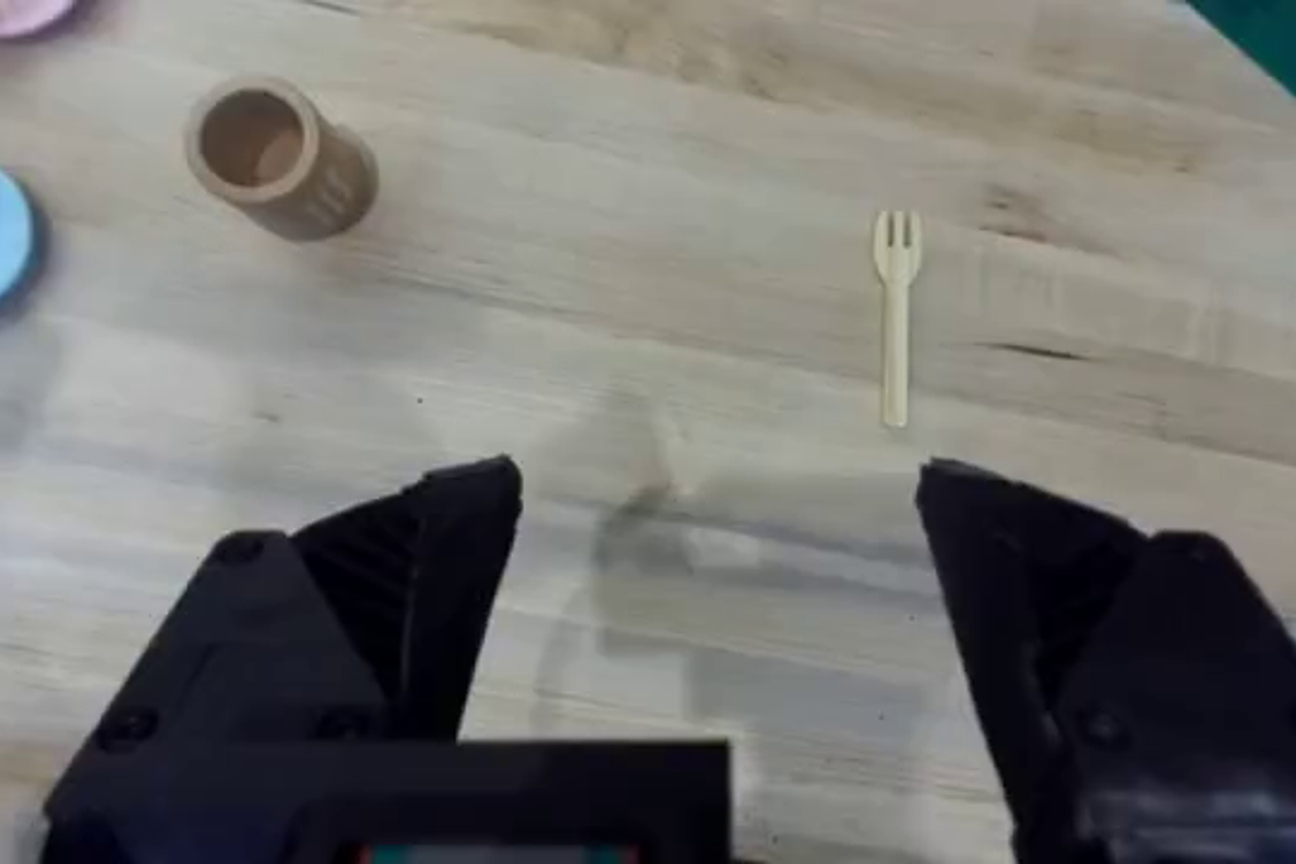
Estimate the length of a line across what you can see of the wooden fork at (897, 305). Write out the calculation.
Real size ≈ 11.3 cm
Opposite edges: (897, 212), (897, 428)
Apparent size = 428 - 212 = 216 px
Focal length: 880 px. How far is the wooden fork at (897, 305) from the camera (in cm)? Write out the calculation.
Depth = focal length × real size / apparent size = 880 × 11.3 / 216 = 46.0 cm
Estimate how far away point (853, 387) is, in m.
0.448
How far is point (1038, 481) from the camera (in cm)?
45.2
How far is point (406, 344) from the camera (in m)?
0.434
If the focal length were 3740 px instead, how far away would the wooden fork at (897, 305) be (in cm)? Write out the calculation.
Depth = focal length × real size / apparent size = 3740 × 11.3 / 216 = 195.7 cm
